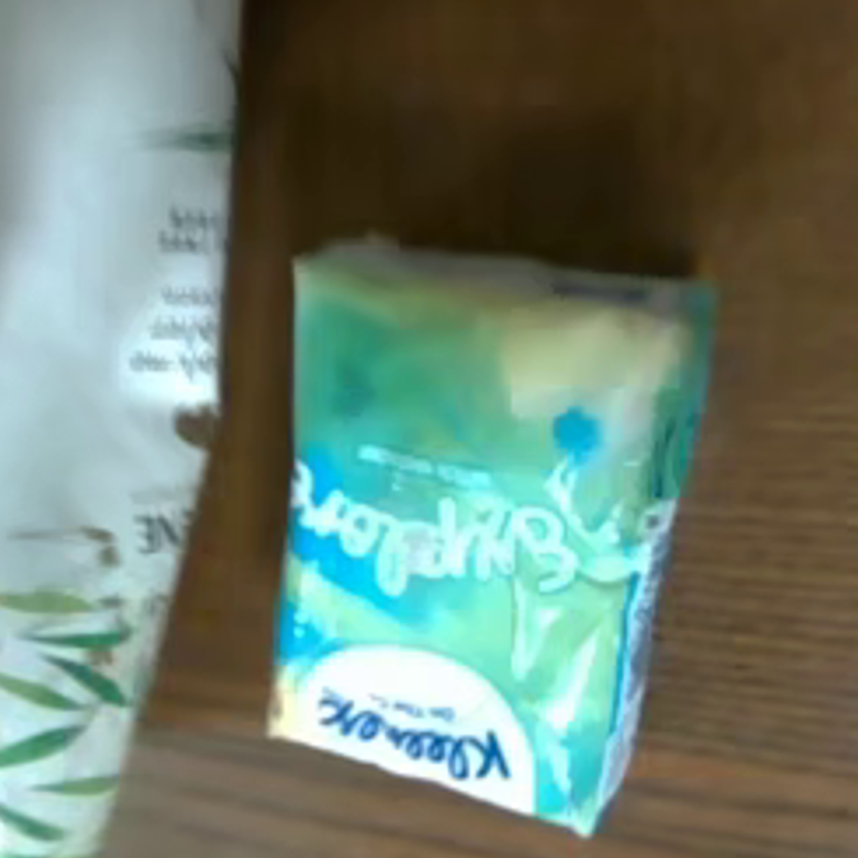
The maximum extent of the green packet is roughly 0.076 meters.
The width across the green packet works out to 0.052 meters.
